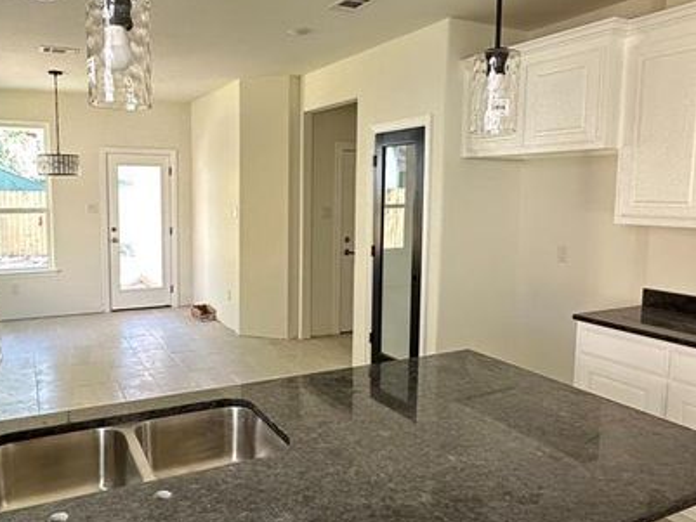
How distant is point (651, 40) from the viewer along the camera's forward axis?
122 inches

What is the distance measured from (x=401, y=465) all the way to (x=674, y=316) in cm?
241

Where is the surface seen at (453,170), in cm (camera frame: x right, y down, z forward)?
(67, -60, 404)

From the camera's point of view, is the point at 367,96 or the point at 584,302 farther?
the point at 367,96

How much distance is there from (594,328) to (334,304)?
11.2 feet

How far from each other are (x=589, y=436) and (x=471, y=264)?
2.56 metres

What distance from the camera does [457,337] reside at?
415 centimetres

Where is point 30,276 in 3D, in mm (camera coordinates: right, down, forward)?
(-3715, 180, 6537)

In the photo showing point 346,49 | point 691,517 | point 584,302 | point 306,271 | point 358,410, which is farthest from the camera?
point 306,271

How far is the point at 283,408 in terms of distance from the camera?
1.74m

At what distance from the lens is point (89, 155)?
673 centimetres

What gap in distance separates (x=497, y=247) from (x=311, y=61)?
90.3 inches

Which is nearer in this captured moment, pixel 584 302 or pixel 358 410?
pixel 358 410

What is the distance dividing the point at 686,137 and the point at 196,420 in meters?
2.60

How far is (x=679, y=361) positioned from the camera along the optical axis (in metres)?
2.82

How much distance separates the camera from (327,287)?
626 cm

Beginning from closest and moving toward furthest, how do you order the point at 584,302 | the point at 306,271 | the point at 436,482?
the point at 436,482, the point at 584,302, the point at 306,271

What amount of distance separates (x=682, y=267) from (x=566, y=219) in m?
0.82

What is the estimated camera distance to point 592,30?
3268 millimetres

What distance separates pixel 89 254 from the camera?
6.86 m

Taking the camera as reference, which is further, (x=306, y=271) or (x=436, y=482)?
(x=306, y=271)

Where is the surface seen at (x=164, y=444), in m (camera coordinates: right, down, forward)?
(-0.54, 0.53, 1.69)

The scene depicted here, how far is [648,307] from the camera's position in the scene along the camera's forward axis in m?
3.49
